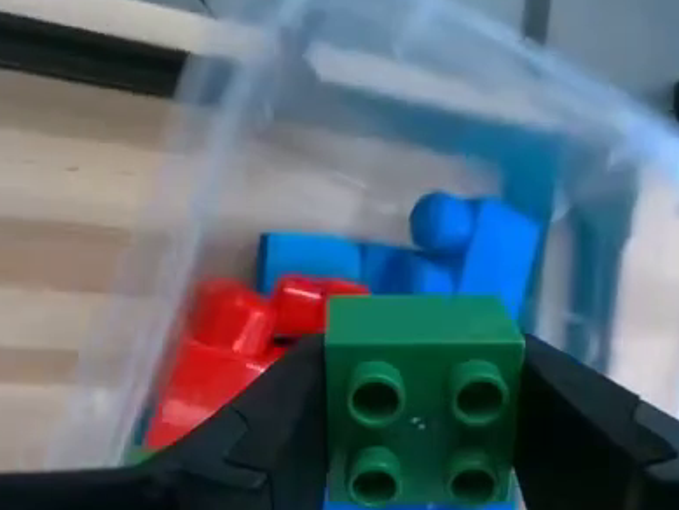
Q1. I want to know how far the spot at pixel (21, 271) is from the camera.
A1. 266 millimetres.

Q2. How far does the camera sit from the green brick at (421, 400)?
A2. 91 millimetres.

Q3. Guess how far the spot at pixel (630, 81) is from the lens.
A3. 1402 millimetres.

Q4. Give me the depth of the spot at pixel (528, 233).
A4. 268 millimetres.

